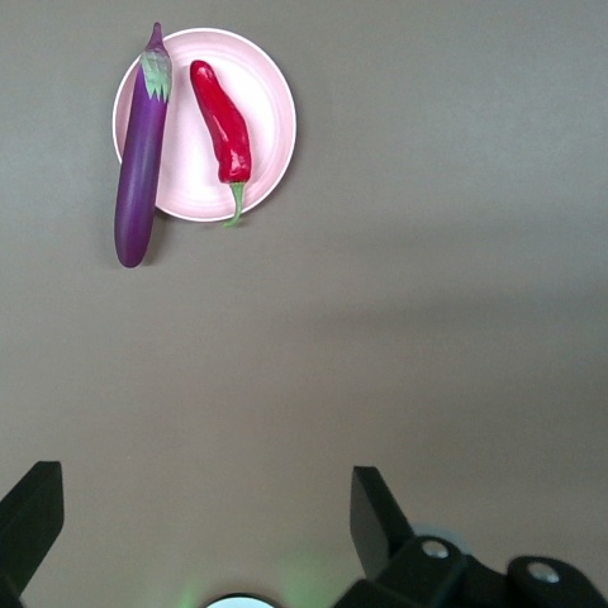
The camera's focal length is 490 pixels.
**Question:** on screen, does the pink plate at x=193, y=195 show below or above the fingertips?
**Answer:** Above.

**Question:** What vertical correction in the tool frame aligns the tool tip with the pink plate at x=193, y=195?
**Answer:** 15.7 cm up.

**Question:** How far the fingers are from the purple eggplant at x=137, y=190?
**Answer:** About 40.0 cm.

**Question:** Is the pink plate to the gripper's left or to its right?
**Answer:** Left.

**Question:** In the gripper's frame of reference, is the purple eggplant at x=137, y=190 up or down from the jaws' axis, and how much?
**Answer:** 15.4 cm up.

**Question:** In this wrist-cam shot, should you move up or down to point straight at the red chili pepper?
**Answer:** Up.

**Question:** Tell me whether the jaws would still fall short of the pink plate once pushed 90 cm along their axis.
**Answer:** No.

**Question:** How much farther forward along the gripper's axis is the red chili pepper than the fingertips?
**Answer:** About 36.7 cm.

